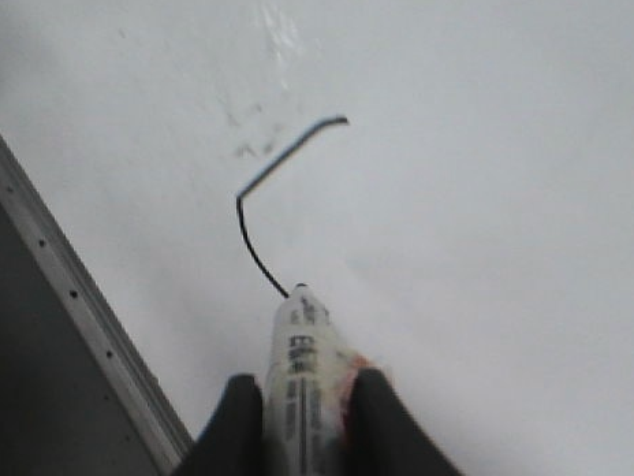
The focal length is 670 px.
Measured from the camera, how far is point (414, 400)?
0.22 m

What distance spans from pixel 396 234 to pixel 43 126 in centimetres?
18.0

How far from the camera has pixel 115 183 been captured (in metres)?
0.28

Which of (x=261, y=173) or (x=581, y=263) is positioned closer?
(x=581, y=263)

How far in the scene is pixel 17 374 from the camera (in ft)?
3.78

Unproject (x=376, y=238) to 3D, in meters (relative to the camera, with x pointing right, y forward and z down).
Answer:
(0.020, 0.228, 0.000)

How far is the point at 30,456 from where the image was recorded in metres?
1.09

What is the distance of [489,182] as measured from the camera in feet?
0.69

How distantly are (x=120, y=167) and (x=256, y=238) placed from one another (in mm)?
75

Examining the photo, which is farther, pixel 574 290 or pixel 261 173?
pixel 261 173

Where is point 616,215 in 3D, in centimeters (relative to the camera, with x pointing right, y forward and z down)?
(8.5, 19.3, -0.6)

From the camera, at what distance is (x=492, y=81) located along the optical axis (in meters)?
0.21

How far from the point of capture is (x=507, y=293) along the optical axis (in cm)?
20.7

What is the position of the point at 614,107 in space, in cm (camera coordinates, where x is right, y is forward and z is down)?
(8.5, 19.4, -3.7)

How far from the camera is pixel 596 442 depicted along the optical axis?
0.19 m

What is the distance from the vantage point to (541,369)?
0.662ft

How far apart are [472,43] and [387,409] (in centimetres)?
15.0

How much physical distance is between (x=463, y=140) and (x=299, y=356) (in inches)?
4.91

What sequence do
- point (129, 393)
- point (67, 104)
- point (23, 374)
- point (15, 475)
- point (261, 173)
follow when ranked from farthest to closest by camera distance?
point (23, 374), point (15, 475), point (67, 104), point (129, 393), point (261, 173)

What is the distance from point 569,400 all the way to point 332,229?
0.09m

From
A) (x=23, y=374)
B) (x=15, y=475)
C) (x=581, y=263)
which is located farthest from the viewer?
(x=23, y=374)

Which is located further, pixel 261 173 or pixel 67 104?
pixel 67 104

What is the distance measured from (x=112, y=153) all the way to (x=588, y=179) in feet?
0.62
